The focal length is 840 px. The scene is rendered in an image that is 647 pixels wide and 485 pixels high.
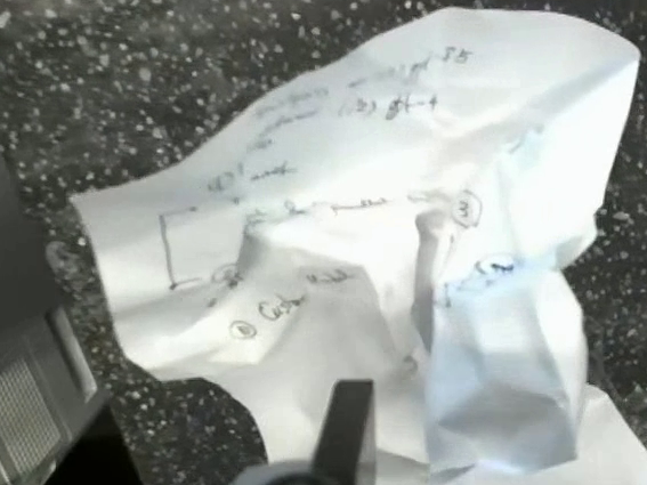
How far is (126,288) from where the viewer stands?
0.192 meters

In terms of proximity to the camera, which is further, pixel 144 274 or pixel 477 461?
pixel 144 274

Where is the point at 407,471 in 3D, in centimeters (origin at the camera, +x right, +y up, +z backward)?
(2.2, -6.0, -21.5)

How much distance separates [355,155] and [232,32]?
0.050 meters

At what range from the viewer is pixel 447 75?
0.691 ft

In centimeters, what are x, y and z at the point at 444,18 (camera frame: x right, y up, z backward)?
(2.8, 5.1, -19.3)

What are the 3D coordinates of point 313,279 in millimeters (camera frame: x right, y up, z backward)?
(-2, -9, -209)

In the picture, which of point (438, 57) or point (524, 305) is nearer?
point (524, 305)

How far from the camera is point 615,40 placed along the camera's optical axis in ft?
0.664

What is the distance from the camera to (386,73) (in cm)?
19.5

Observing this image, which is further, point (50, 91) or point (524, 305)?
point (50, 91)

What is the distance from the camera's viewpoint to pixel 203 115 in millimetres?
244

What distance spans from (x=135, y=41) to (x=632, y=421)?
18.5 cm

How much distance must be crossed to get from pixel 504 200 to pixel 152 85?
10.8 cm

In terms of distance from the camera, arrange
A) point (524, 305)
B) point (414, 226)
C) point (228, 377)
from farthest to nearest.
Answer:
point (228, 377) > point (414, 226) > point (524, 305)

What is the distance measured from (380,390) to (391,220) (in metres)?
0.045

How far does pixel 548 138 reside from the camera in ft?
0.628

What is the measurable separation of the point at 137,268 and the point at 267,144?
4.1 cm

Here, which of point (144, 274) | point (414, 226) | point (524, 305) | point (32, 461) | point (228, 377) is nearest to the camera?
point (524, 305)

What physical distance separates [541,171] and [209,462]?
160 millimetres

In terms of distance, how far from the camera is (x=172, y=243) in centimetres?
19.0

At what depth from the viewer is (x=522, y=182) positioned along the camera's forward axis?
190mm

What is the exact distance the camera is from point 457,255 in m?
0.194
